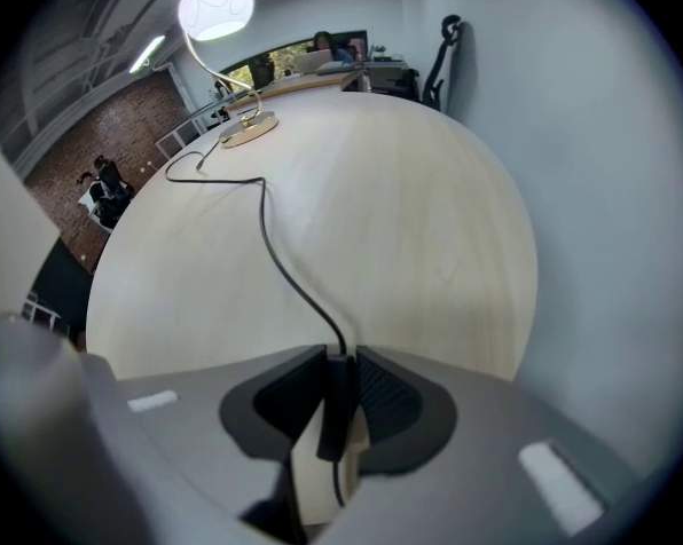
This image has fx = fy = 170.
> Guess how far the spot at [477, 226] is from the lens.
About 13.6cm.
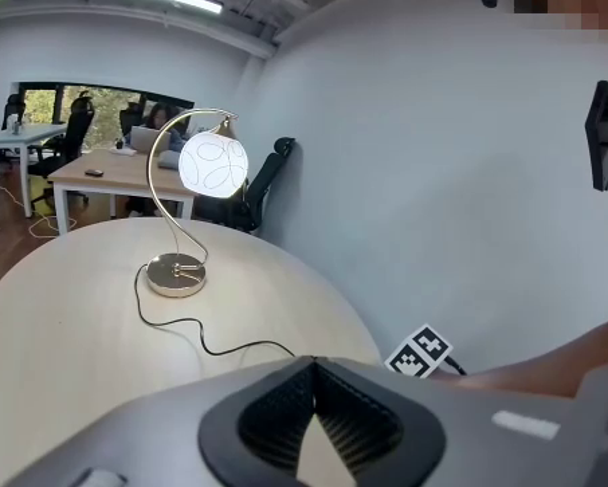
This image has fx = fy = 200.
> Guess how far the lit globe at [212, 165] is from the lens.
About 33.0cm.
